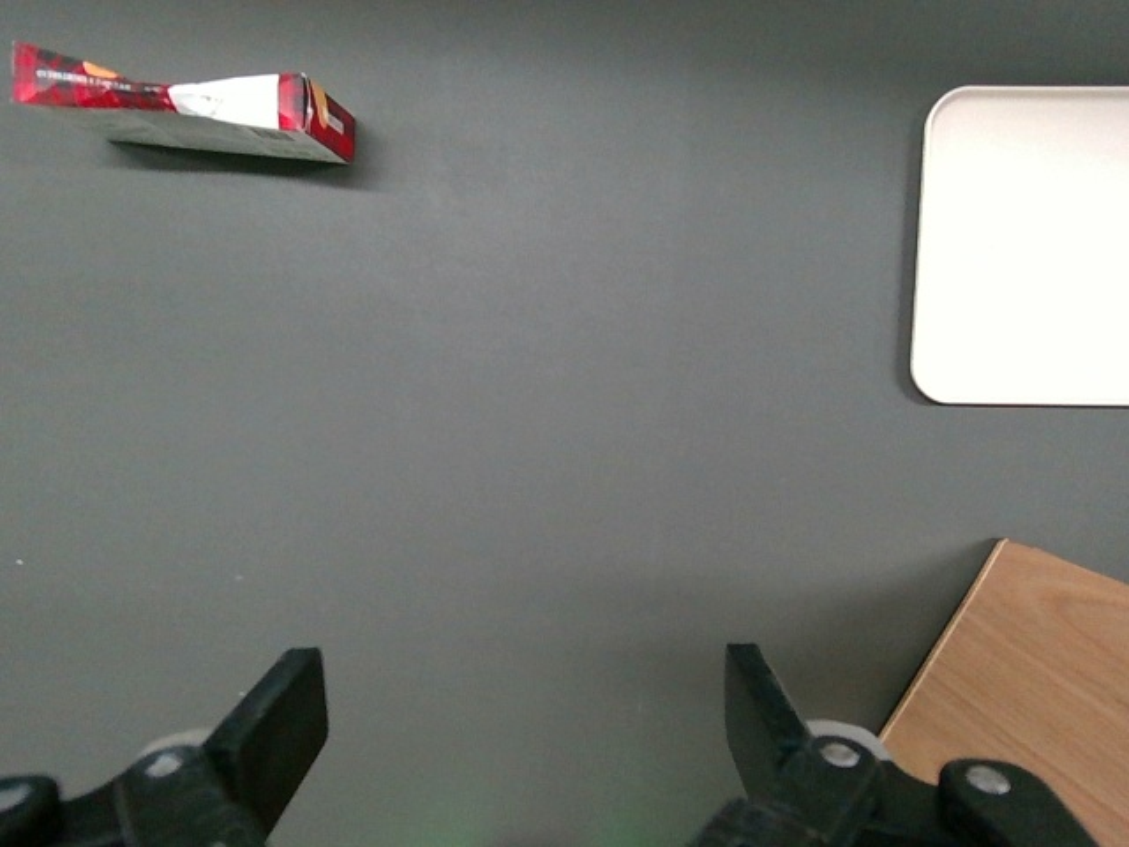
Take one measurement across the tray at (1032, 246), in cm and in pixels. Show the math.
Actual span ≈ 26.7 cm
Edges: (1018, 87), (1018, 404)
Span in the image = 404 - 87 = 317 px
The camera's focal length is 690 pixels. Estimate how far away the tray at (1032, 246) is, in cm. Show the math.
Distance = focal length × actual span / span in the image = 690 × 26.7 / 317 = 58.1 cm
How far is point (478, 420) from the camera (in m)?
0.601
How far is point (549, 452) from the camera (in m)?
0.603
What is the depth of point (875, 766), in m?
0.101
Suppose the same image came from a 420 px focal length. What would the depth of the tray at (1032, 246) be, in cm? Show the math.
Distance = focal length × actual span / span in the image = 420 × 26.7 / 317 = 35.4 cm
